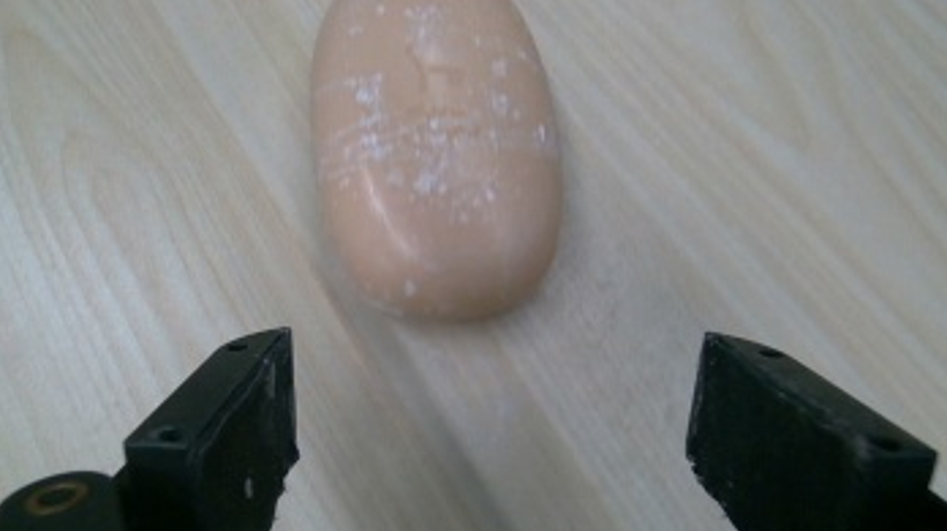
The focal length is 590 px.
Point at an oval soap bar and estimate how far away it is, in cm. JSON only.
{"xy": [434, 118], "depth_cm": 13.1}
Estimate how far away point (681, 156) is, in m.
0.160
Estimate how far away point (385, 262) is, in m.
0.129
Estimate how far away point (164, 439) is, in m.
0.065
